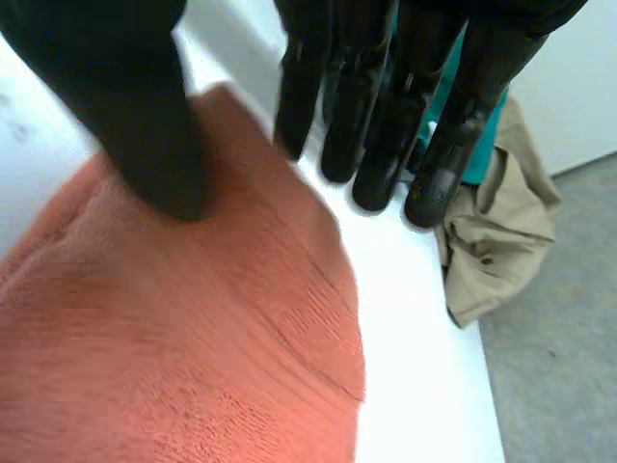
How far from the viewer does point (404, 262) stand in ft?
1.543

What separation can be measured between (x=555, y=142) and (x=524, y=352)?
1.303 feet

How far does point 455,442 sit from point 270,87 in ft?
1.368

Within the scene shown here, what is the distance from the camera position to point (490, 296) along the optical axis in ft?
1.785

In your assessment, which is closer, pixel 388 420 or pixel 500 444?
pixel 388 420

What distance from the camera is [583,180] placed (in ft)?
2.393

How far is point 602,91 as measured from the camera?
639mm

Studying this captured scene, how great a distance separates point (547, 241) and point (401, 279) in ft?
0.934

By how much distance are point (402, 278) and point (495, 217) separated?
191 millimetres

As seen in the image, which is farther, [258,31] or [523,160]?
[523,160]

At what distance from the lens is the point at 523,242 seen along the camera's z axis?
56.8 centimetres

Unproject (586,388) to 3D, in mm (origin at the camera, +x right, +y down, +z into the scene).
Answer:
(399, 227, 533)

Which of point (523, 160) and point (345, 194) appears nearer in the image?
point (345, 194)

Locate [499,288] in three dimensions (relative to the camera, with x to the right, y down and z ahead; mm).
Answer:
(282, 88, 547)

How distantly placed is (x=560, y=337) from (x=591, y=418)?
12.0 cm

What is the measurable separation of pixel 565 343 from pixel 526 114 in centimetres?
39.9

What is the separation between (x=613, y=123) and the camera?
67.4cm

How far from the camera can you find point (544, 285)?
0.657 metres

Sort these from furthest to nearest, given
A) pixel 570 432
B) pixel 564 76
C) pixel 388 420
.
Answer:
pixel 564 76 > pixel 570 432 > pixel 388 420

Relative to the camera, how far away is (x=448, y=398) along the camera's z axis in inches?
17.16

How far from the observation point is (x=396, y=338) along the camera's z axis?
37.8 centimetres

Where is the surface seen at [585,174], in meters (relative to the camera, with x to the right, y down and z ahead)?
(0.549, -0.106, 0.735)

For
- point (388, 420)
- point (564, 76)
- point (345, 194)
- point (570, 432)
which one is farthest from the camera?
point (564, 76)
